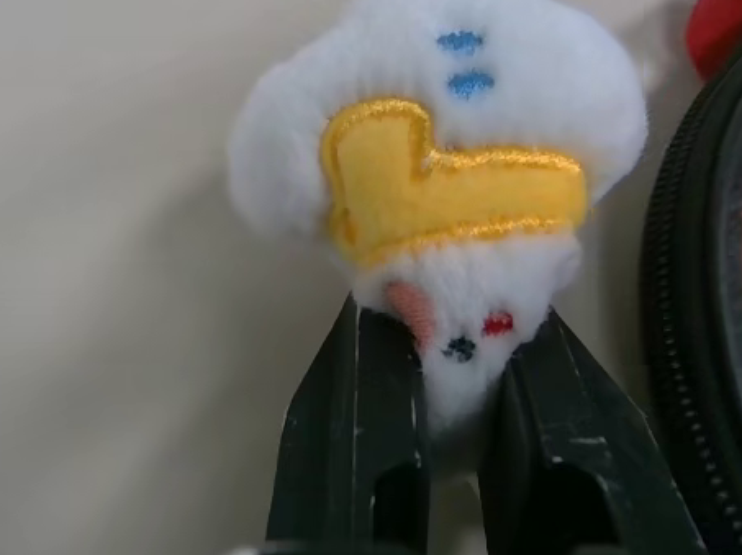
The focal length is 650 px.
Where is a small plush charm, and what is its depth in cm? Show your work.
Position in the image: (444, 136)
Opposite edges: (252, 96), (574, 271)
Span in the image = sqrt((574 - 252)^2 + (271 - 96)^2) = 366 px
Physical span ≈ 4.3 cm
Distance from the camera = focal length * physical span / span in the image = 650 * 4.3 / 366 = 7.6 cm
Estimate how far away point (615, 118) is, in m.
0.078
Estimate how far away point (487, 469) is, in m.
0.076
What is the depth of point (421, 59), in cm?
7.3
